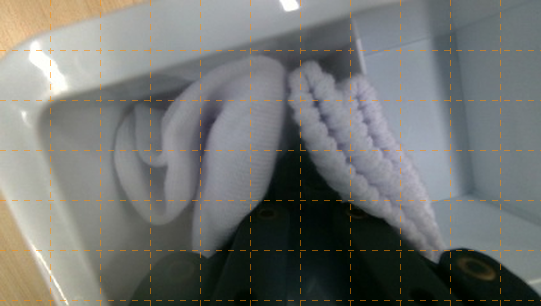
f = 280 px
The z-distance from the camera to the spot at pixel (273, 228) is 7 centimeters.
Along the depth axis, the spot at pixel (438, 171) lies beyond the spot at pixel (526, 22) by 4 centimeters.
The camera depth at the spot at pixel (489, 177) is 12 centimeters.
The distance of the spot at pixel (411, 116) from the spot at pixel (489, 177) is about 4 centimeters.
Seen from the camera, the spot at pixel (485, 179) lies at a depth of 12 centimeters.
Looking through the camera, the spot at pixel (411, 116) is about 12 centimeters away.
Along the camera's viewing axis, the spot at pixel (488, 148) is 11 centimeters out.
